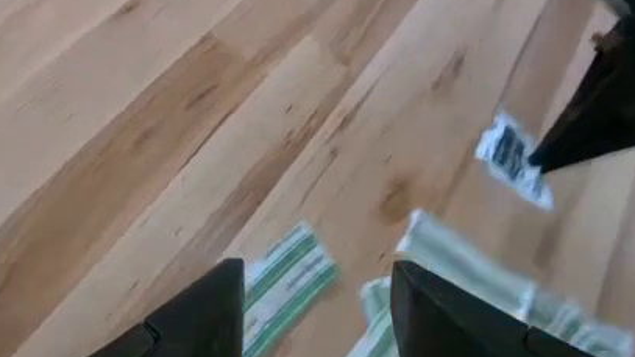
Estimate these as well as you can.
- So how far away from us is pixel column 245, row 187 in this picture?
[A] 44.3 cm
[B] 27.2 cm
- B
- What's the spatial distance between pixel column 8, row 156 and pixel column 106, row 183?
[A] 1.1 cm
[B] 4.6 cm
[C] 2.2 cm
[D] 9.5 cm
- B
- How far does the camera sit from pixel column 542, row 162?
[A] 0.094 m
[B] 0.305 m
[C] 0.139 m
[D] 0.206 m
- B
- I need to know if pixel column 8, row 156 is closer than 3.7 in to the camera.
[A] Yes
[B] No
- B
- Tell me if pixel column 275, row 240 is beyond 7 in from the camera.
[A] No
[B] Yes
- B
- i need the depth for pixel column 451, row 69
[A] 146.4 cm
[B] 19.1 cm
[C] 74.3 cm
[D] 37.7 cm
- D
